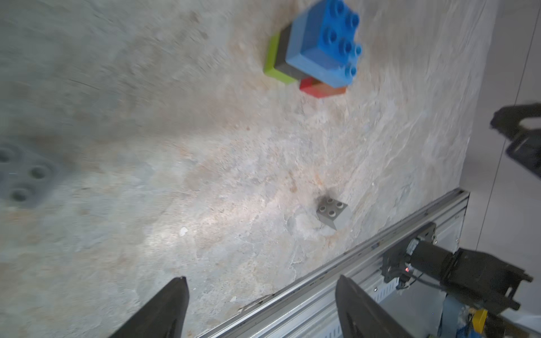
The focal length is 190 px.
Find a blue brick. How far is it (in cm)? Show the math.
Position in the image: (331, 22)
Opposite edges: (305, 28), (353, 38)
Span in pixels = √((353 − 305)² + (38 − 28)²) = 49 px
Physical span ≈ 3.5 cm
Depth = focal length × physical span / span in pixels = 190 × 3.5 / 49 = 13.6 cm
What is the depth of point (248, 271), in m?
0.232
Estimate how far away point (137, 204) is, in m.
0.160
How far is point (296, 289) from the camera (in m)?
0.281
